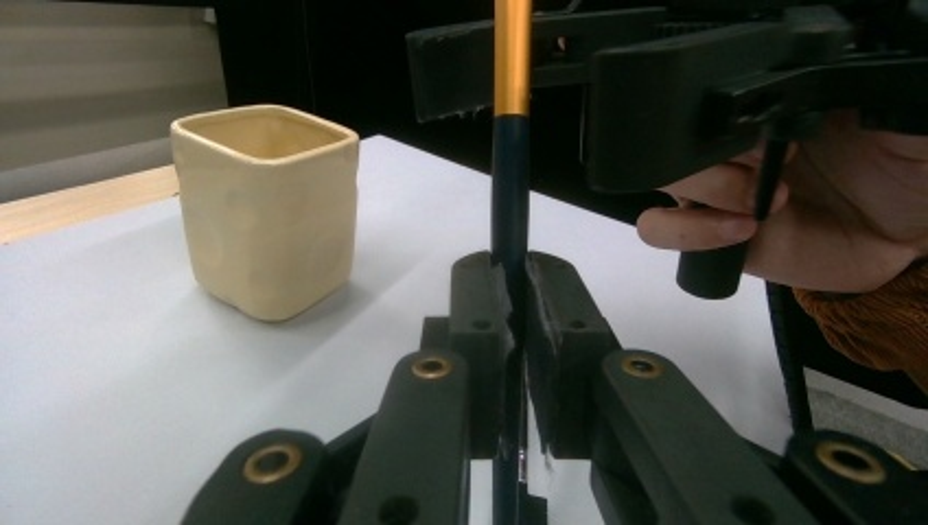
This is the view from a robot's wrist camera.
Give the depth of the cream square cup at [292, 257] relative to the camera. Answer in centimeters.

Roughly 27.1 cm.

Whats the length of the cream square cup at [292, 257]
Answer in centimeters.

Looks like 13.7 cm.

